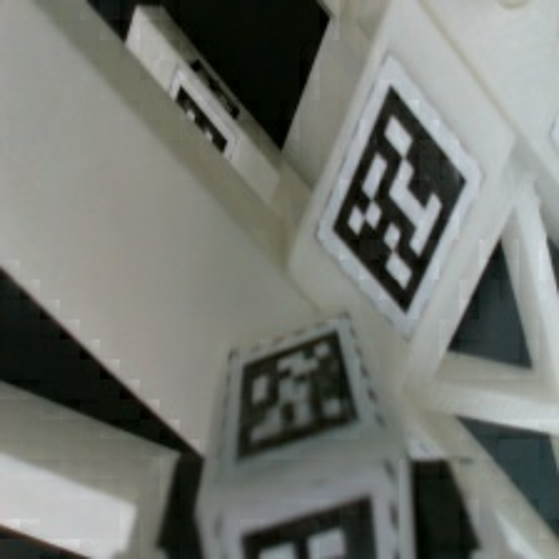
Question: Tell me the distance from the viewpoint to the spot at <303, 230>. Answer in cm. Reply in plain English.
Answer: The spot at <303, 230> has a depth from the camera of 8.2 centimeters.

Question: What distance is the spot at <96, 63> from the camera at (cm)? Reply in plain English.
Answer: The depth of the spot at <96, 63> is 7.5 centimeters.

Question: What depth does the camera see the spot at <121, 240> at (cm)? Reply in plain English.
Answer: Measured from the camera, the spot at <121, 240> is 8.0 centimeters away.

Question: The spot at <490, 230> — depth (cm)? Reply in plain English.
Answer: From where the picture was taken, the spot at <490, 230> is about 8.8 centimeters away.

Question: Say whether the spot at <273, 408> is located less than 3 centimeters from the camera that shot this. Answer yes or no.
Answer: No

Question: I'd like the distance from the camera to the spot at <258, 388>. Answer in cm. Reply in plain English.
Answer: The spot at <258, 388> lies at roughly 7.2 centimeters from the camera.

Question: How far does the camera sit from the spot at <58, 136> (cm)? Reply in plain English.
Answer: In this image, the depth of the spot at <58, 136> is roughly 7.6 centimeters.

Question: In the actual world, the spot at <258, 388> is how far from the spot at <303, 230> (cm)? Reply in plain English.
Answer: The 3D distance between the spot at <258, 388> and the spot at <303, 230> comes to 2.1 centimeters.

